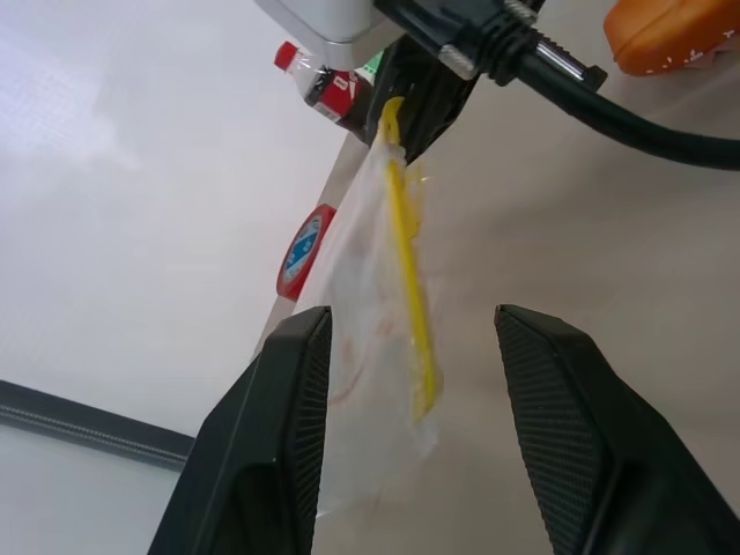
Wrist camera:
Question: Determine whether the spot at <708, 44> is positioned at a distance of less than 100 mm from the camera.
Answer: No.

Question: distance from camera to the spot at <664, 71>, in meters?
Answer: It's 0.208 m away.

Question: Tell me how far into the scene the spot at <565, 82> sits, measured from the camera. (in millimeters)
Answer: Roughly 97 mm from the viewpoint.

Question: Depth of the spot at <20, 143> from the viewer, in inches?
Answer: The camera is 26.0 in from the spot at <20, 143>.

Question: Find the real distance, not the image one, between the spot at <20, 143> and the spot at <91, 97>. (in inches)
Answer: Approximately 4.8 in.

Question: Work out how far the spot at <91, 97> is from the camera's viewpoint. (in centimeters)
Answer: It's roughly 68.0 cm from the lens.

